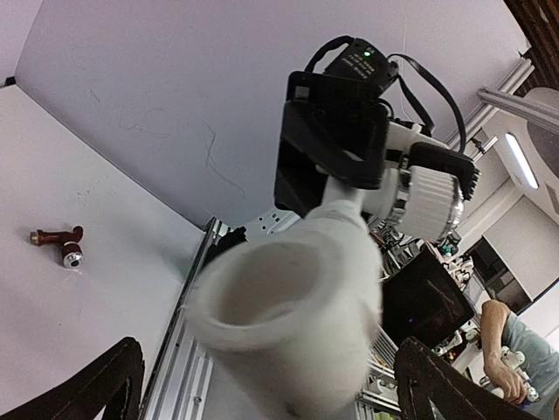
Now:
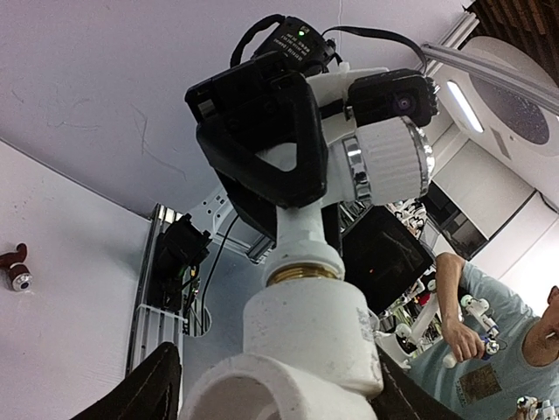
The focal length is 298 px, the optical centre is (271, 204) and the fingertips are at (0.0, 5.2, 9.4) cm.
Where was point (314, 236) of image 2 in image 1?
[354, 212]
